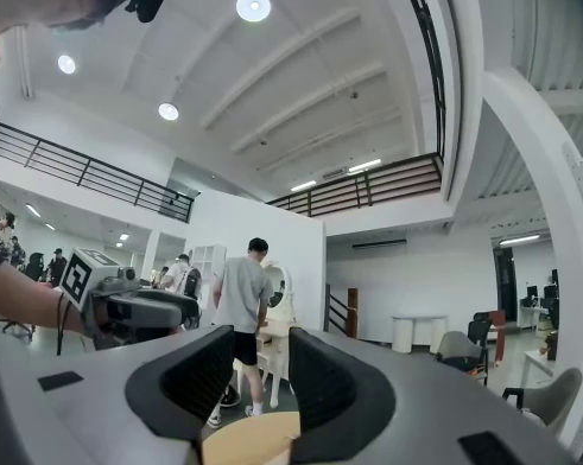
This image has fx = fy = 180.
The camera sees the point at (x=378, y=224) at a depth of 3.280 metres.
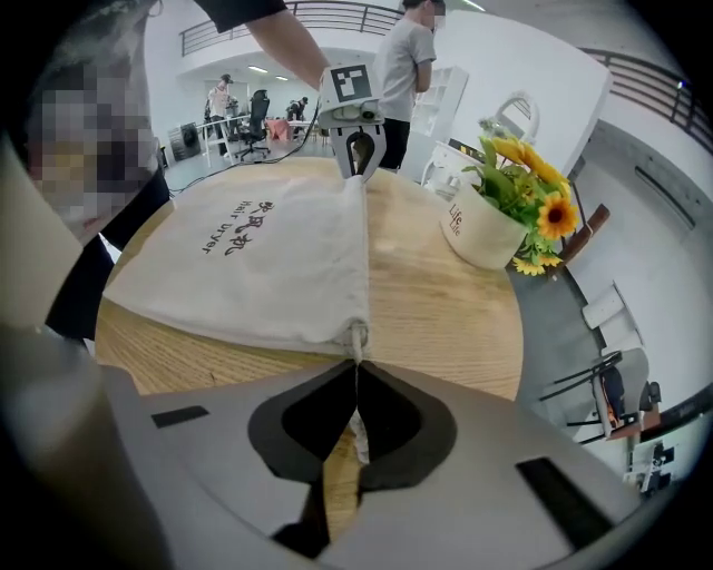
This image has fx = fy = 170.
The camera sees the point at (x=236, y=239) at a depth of 0.156 metres.
